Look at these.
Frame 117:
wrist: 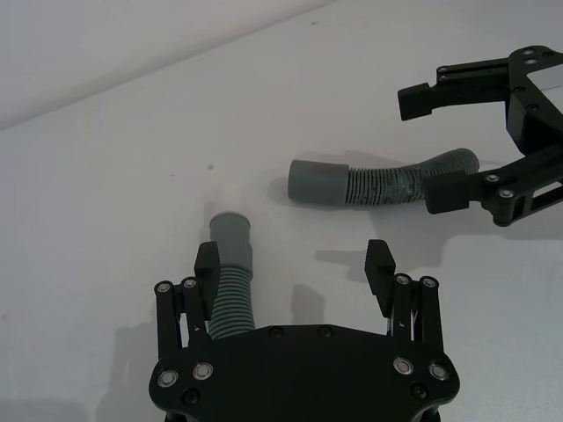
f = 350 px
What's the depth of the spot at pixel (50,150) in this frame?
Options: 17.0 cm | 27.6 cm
27.6 cm
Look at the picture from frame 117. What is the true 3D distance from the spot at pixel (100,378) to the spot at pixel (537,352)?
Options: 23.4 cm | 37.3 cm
23.4 cm
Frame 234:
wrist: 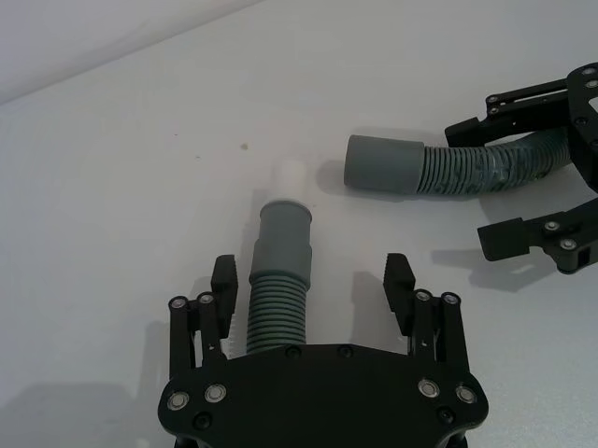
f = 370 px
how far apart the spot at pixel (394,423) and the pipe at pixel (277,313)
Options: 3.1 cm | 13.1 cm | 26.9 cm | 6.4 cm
6.4 cm
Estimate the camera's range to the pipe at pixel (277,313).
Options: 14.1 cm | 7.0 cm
14.1 cm
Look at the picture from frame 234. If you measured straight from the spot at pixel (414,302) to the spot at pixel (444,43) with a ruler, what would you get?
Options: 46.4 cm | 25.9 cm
25.9 cm
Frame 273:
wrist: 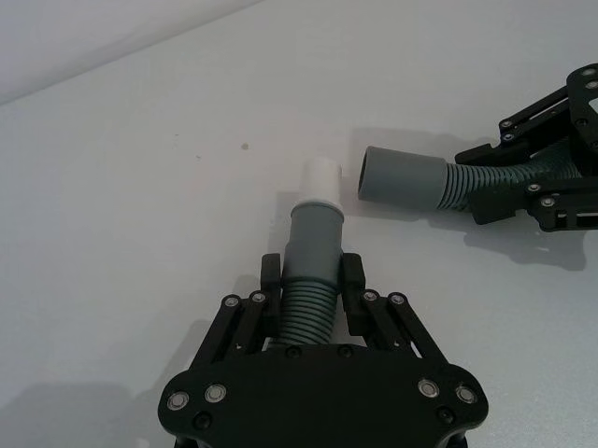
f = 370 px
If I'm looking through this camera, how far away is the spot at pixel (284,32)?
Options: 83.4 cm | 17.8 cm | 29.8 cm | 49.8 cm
29.8 cm
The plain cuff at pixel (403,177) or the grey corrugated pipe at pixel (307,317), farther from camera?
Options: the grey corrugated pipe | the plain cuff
the plain cuff
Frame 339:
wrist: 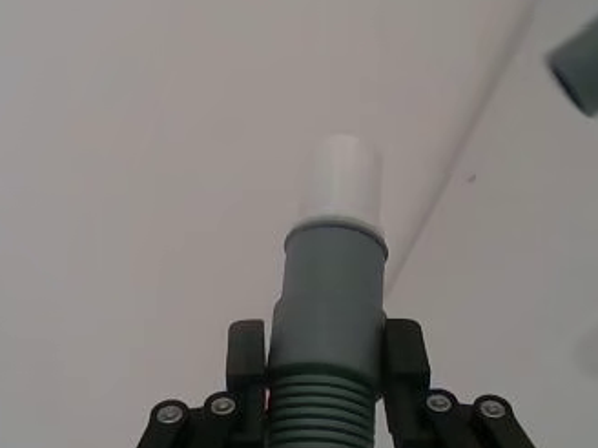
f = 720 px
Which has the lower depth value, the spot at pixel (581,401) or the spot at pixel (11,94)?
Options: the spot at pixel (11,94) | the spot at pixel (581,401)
the spot at pixel (581,401)
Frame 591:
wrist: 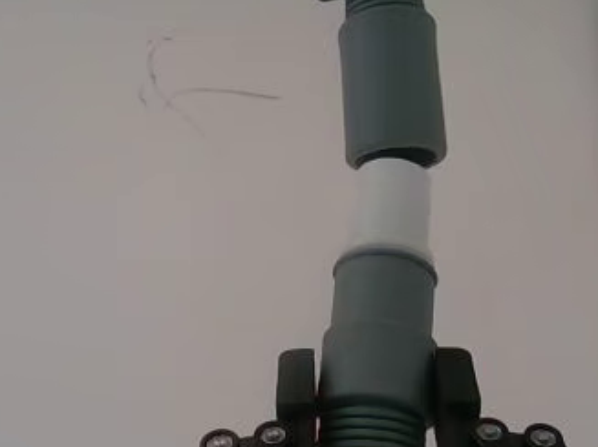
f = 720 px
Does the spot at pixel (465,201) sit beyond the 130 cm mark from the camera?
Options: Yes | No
No
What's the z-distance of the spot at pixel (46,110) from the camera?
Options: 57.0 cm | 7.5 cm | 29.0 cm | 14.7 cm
57.0 cm
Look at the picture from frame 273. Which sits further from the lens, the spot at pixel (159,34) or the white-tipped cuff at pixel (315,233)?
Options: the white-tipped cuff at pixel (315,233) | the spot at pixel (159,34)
the spot at pixel (159,34)
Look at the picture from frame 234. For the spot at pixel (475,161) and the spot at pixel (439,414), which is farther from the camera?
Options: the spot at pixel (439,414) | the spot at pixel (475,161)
the spot at pixel (475,161)
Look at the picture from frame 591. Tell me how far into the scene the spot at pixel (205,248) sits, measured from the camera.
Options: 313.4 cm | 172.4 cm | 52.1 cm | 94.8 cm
52.1 cm
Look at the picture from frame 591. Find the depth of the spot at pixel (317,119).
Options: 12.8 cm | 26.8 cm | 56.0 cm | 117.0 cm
56.0 cm
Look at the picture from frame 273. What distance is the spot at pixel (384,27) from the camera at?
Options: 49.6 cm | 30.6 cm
30.6 cm
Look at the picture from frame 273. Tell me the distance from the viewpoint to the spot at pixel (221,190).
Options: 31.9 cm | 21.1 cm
21.1 cm
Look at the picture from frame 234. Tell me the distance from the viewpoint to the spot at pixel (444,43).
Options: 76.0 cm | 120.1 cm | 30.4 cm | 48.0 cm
30.4 cm
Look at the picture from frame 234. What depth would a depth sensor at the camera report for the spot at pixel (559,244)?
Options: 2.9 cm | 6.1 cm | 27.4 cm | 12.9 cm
12.9 cm
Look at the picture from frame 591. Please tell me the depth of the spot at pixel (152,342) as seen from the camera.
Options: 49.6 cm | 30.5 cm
49.6 cm
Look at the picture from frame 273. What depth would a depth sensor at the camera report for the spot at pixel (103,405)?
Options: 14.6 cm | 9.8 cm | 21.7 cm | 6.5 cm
14.6 cm
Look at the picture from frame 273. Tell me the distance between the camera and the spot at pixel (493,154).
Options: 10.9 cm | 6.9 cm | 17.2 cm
17.2 cm
